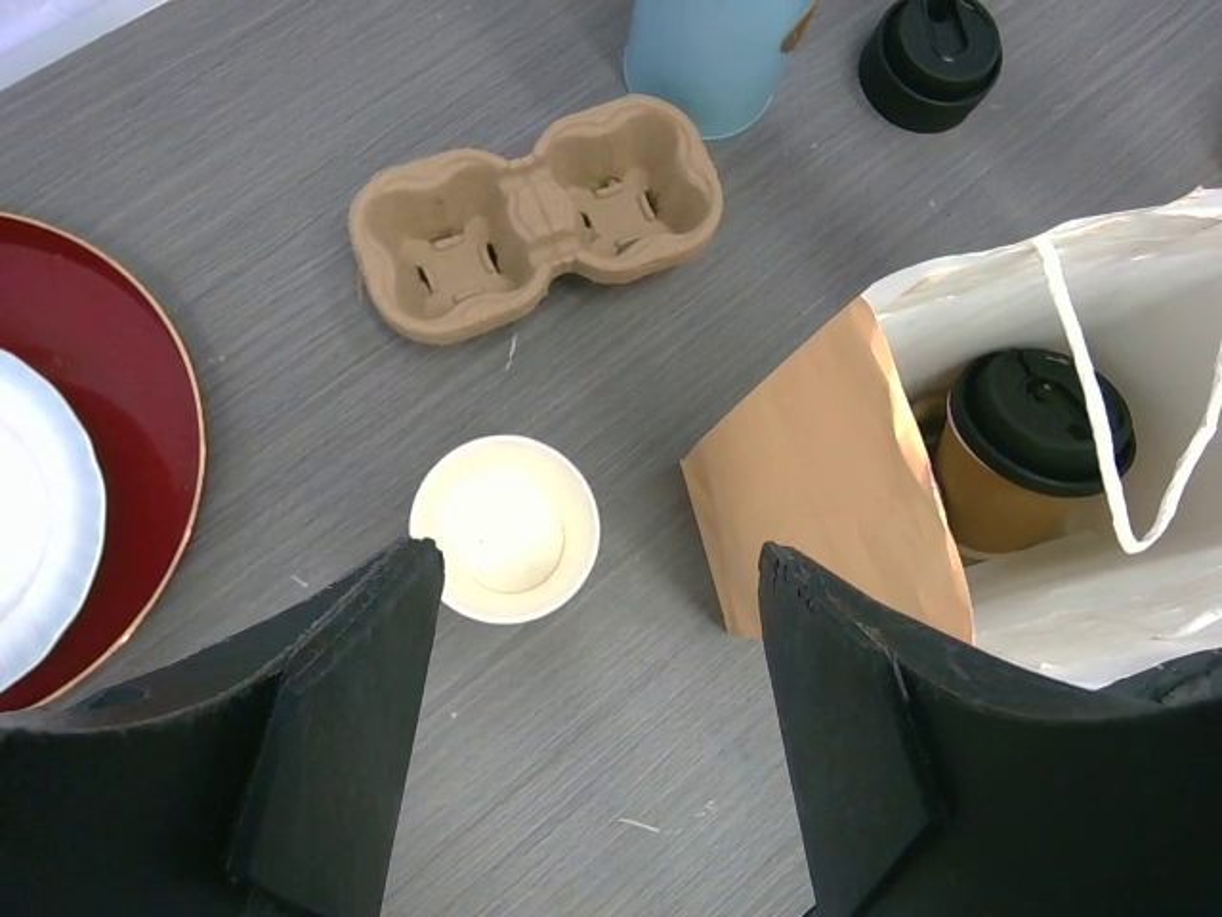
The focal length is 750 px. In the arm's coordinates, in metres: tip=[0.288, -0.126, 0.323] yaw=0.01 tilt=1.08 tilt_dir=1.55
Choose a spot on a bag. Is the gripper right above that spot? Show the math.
Bag: pixel (820, 486)
Going straight down, the gripper lands at: (568, 589)
Offset right in the image ≈ 0.085 m
Offset up in the image ≈ 0.032 m
Image right, in the arm's axes = (cos(yaw), sin(yaw)) = (cos(0.01), sin(0.01)) = (1.000, 0.010)
Image up, in the arm's axes = (-sin(yaw), cos(yaw)) = (-0.010, 1.000)
Move = offset right * image right + offset up * image up = 0.085 * (1.000, 0.010) + 0.032 * (-0.010, 1.000) = (0.085, 0.033) m
New position = tip + move = (0.288, -0.126) + (0.085, 0.033) = (0.373, -0.093) m
Length of the move = sqrt(0.085^2 + 0.033^2) = 0.091 m
Lined up (within 0.02 m)? 0.091 >= 0.02, so no
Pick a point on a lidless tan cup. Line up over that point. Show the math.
Lidless tan cup: pixel (506, 532)
Going straight down, the gripper lands at: (568, 589)
Offset right in the image ≈ -0.031 m
Offset up in the image ≈ 0.029 m
Image right, in the arm's axes = (cos(yaw), sin(yaw)) = (cos(0.01), sin(0.01)) = (1.000, 0.010)
Image up, in the arm's axes = (-sin(yaw), cos(yaw)) = (-0.010, 1.000)
Move = offset right * image right + offset up * image up = -0.031 * (1.000, 0.010) + 0.029 * (-0.010, 1.000) = (-0.031, 0.029) m
New position = tip + move = (0.288, -0.126) + (-0.031, 0.029) = (0.257, -0.097) m
Length of the move = sqrt((-0.031)^2 + 0.029^2) = 0.042 m
Lined up to begin with (within 0.02 m)? 0.042 >= 0.02, so no
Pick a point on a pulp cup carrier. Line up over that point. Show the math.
Pulp cup carrier: pixel (533, 216)
Going straight down, the gripper lands at: (568, 589)
Offset right in the image ≈ -0.022 m
Offset up in the image ≈ 0.211 m
Image right, in the arm's axes = (cos(yaw), sin(yaw)) = (cos(0.01), sin(0.01)) = (1.000, 0.010)
Image up, in the arm's axes = (-sin(yaw), cos(yaw)) = (-0.010, 1.000)
Move = offset right * image right + offset up * image up = -0.022 * (1.000, 0.010) + 0.211 * (-0.010, 1.000) = (-0.024, 0.211) m
New position = tip + move = (0.288, -0.126) + (-0.024, 0.211) = (0.264, 0.085) m
Length of the move = sqrt((-0.024)^2 + 0.211^2) = 0.212 m
Lined up to begin with (within 0.02 m)? 0.212 >= 0.02, so no
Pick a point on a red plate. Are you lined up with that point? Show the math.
Red plate: pixel (115, 365)
Going straight down, the gripper lands at: (568, 589)
Offset right in the image ≈ -0.268 m
Offset up in the image ≈ 0.132 m
Image right, in the arm's axes = (cos(yaw), sin(yaw)) = (cos(0.01), sin(0.01)) = (1.000, 0.010)
Image up, in the arm's axes = (-sin(yaw), cos(yaw)) = (-0.010, 1.000)
Move = offset right * image right + offset up * image up = -0.268 * (1.000, 0.010) + 0.132 * (-0.010, 1.000) = (-0.269, 0.129) m
New position = tip + move = (0.288, -0.126) + (-0.269, 0.129) = (0.019, 0.003) m
Length of the move = sqrt((-0.269)^2 + 0.129^2) = 0.298 m
Lined up (within 0.02 m)? 0.298 >= 0.02, so no
